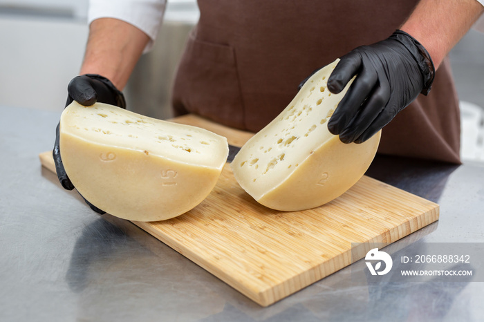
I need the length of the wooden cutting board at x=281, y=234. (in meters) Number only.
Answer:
0.452
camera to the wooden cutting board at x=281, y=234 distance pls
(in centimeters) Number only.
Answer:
88.5
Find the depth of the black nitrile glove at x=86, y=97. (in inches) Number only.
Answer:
35.5
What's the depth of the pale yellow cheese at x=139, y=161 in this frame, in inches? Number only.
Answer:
33.4
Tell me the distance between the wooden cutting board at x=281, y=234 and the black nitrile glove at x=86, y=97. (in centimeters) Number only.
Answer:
27.7
